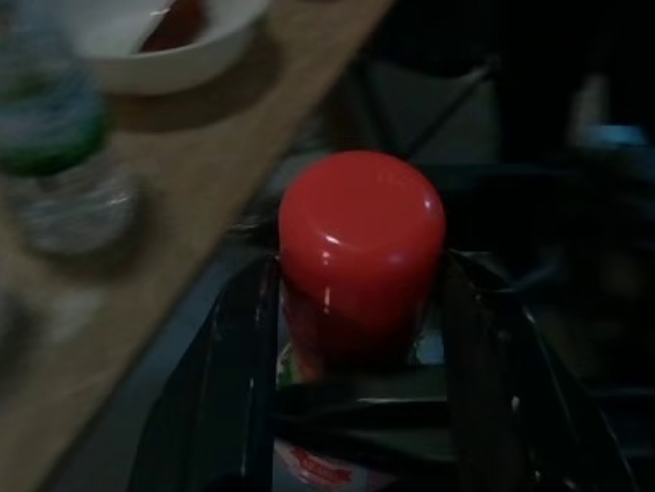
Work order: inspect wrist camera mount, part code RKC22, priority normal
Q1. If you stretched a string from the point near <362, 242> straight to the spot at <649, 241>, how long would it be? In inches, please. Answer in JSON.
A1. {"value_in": 2.1}

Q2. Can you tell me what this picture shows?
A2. In a dim room, a shiny red rounded object sits between black gripper fingers beside a table with a clear plastic bottle and a white bowl.

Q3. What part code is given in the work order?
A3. RKC22

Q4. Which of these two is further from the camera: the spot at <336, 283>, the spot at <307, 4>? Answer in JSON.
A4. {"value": "spot at <307, 4>"}

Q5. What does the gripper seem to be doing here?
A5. Holding a red object

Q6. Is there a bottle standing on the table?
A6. Yes, there is a bottle on the table.

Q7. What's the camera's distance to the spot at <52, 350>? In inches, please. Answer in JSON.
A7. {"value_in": 11.6}

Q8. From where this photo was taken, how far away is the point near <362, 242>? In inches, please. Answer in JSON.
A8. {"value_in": 3.8}

